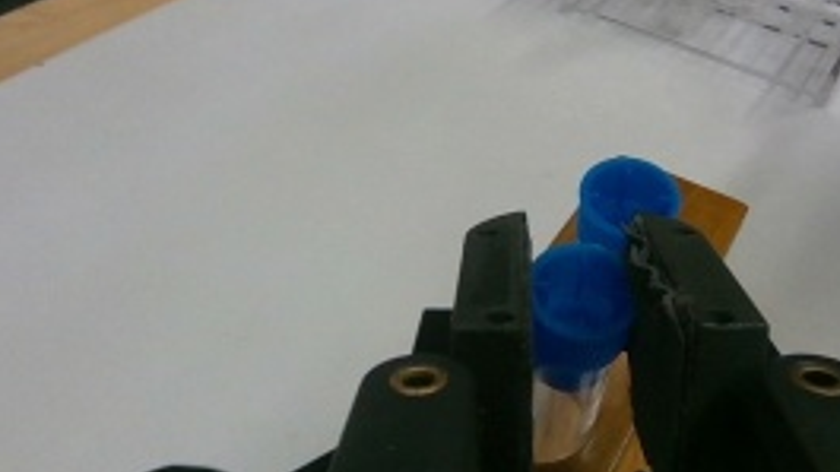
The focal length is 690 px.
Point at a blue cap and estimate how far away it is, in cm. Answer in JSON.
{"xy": [629, 188], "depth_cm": 10.2}
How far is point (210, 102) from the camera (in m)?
0.321
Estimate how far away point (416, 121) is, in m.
0.319
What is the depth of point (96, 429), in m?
0.209
